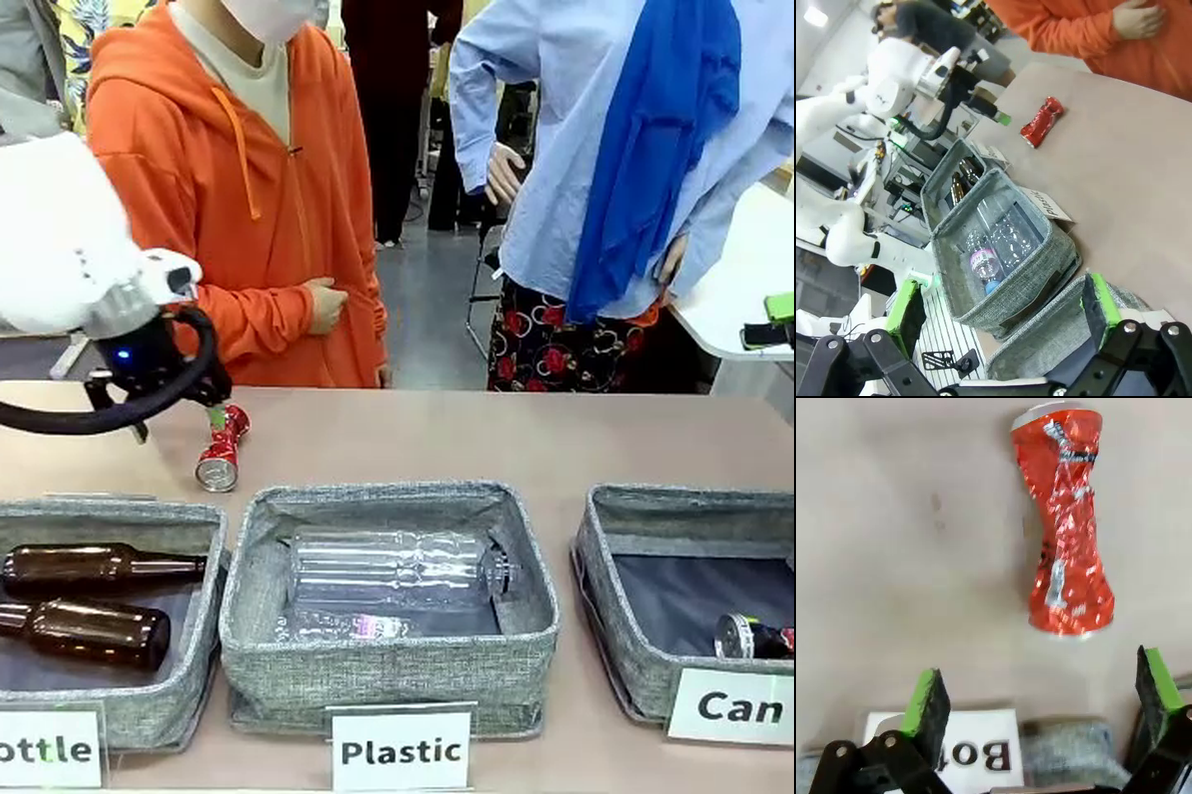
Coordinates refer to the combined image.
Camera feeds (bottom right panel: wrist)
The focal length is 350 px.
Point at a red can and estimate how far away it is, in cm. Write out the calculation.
Pixel: (1065, 521)
Endpoints: (1054, 402), (1070, 635)
Apparent size = √((1070 − 1054)² + (635 − 402)²) = 234 px
Actual size ≈ 12.6 cm
Distance = focal length × actual size / apparent size = 350 × 12.6 / 234 = 18.8 cm
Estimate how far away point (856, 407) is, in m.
0.181
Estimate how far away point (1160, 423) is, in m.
0.218
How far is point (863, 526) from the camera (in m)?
0.201
